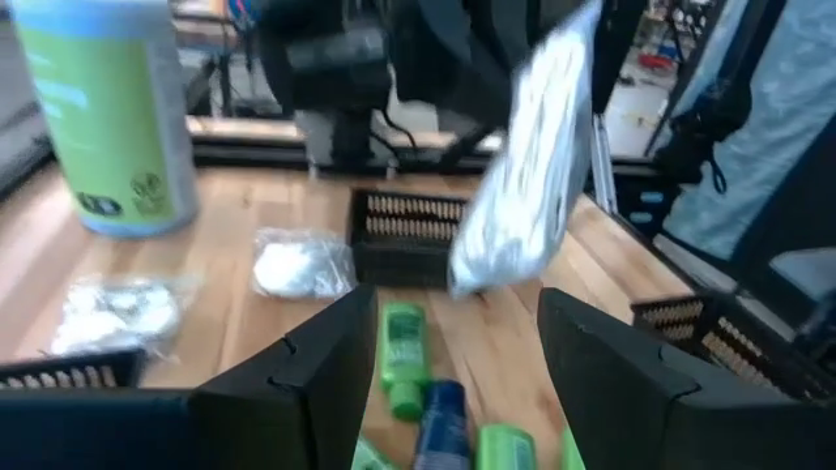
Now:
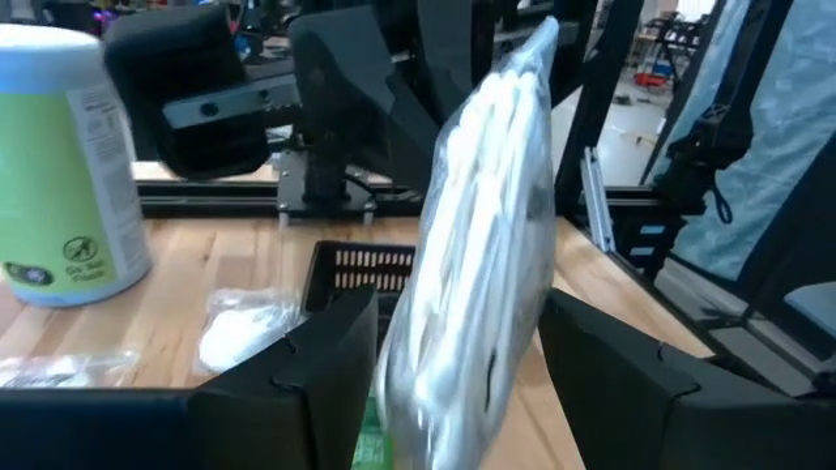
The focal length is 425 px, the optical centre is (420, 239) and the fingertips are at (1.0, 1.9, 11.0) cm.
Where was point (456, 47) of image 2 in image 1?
[515, 14]
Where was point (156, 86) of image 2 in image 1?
[284, 33]
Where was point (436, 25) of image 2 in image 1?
out of view
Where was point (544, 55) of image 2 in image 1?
[592, 19]
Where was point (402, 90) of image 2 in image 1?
[477, 45]
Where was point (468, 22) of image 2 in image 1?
out of view
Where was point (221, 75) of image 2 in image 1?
[326, 26]
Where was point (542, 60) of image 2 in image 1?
[591, 23]
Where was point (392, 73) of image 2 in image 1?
[470, 32]
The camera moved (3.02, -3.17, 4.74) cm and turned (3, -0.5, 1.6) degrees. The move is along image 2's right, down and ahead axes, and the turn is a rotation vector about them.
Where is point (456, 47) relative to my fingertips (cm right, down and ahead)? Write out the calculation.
In image 1: (515, 14)
Lens distortion: small
Without the rotation = (515, 14) rotated by (-3, 0.5, -1.6) degrees = (511, 39)
Shift in x = 511 - 456 = 55 px
Pixels from centre = 511 - 420 = 91 px
Depth = (focal length * move right - pixels from centre * move ahead) / shift = (425 * 3.02 - 91 * 4.74) / 55 = (1283.5 - 431.34) / 55 = 852.16 / 55 = 15.5 cm
Right of the camera = (x - centre x) * depth / focal length = (456 - 420) * 15.5 / 425 = 1.3 cm
Down from the camera = (y - centre y) * depth / focal length = (47 - 239) * 15.5 / 425 = -7.0 cm
From the fingertips = (right, down, depth) - fingertips = (1.3, -7.0, 15.5) - (1.0, 1.9, 11.0) = (0.3, -8.9, 4.5) cm
Between the fingers? no
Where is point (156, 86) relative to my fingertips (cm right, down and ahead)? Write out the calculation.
In image 1: (284, 33)
Lens distortion: small
Without the rotation = (284, 33) rotated by (-3, 0.5, -1.6) degrees = (286, 64)
Shift in x = 286 - 156 = 130 px
Pixels from centre = 286 - 420 = -134 px
Depth = (focal length * move right - pixels from centre * move ahead) / shift = (425 * 3.02 - (-134) * 4.74) / 130 = (1283.5 - (-635.16)) / 130 = 1918.66 / 130 = 14.8 cm
Right of the camera ≈ -9.4 cm
Down from the camera ≈ -5.4 cm
From the fingertips = (right, down, depth) - fingertips = (-9.4, -5.4, 14.8) - (1.0, 1.9, 11.0) = (-10.4, -7.3, 3.8) cm
Between the fingers? no
